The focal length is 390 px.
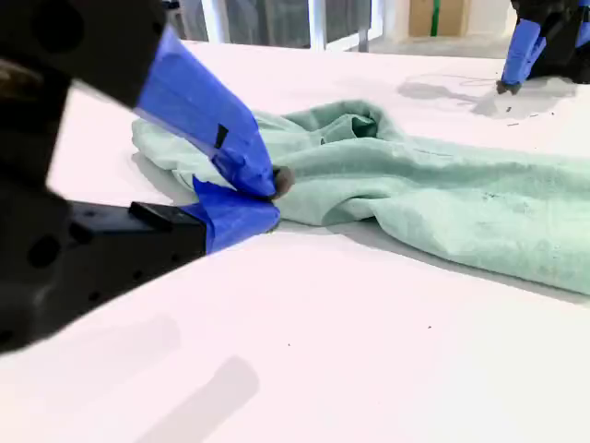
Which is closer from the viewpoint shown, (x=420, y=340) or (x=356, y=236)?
(x=420, y=340)

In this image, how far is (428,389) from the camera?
0.470 ft

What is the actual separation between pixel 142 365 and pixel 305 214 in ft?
0.403

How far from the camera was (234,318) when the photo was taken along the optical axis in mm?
176

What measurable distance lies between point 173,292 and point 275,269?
0.050 metres

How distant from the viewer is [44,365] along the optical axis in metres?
0.157

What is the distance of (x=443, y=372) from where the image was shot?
5.89 inches

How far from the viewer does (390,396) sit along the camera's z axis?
0.463 feet

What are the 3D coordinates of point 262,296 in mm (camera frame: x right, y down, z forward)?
(-25, 44, 188)

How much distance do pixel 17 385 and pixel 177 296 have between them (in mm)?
65

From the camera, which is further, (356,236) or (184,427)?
(356,236)

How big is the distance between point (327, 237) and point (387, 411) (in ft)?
0.371

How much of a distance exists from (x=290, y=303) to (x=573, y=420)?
0.367ft

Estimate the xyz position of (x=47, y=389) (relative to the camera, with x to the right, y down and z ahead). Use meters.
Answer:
(-0.097, 0.070, 0.147)

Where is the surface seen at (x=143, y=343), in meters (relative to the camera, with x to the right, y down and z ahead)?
(-0.070, 0.059, 0.165)

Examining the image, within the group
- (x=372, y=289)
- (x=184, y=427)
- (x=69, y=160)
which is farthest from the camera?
(x=69, y=160)

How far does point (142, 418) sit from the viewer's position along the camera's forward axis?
13.5cm

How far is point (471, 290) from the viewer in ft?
0.621

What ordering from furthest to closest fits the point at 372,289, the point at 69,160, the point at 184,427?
the point at 69,160 > the point at 372,289 > the point at 184,427

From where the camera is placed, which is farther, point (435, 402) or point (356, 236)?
point (356, 236)

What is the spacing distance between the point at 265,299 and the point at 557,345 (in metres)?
0.122

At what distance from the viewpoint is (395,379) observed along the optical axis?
5.79 inches

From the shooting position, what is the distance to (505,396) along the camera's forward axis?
0.141m
